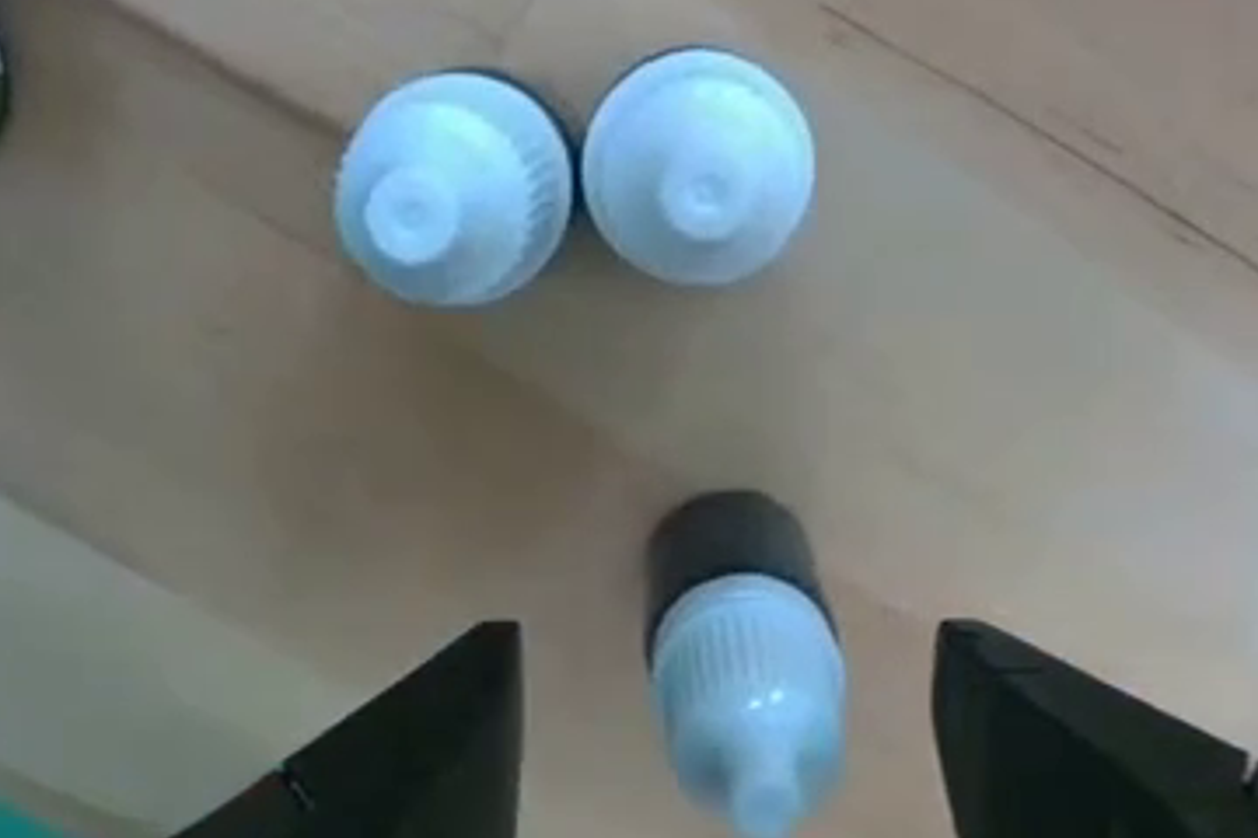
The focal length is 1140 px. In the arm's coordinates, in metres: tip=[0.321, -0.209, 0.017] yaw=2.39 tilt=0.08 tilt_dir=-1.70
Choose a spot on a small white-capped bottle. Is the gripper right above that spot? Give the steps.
Small white-capped bottle: at (452, 197)
Where the gripper would land: (752, 680)
Gap right in the image ≈ -0.022 m
Gap up in the image ≈ 0.047 m
Image right, in the arm's axes = (cos(yaw), sin(yaw)) = (cos(2.39), sin(2.39)) = (-0.731, 0.683)
Image up, in the arm's axes = (-sin(yaw), cos(yaw)) = (-0.683, -0.731)
Move = gap right · image right + gap up · image up = -0.022 · (-0.731, 0.683) + 0.047 · (-0.683, -0.731) = (-0.016, -0.049) m
New position = tip + move = (0.321, -0.209) + (-0.016, -0.049) = (0.305, -0.258) m
Distance to move = √((-0.016)² + (-0.049)²) = 0.052 m
Lined up (within 0.02 m)? 0.052 ≥ 0.02, so no
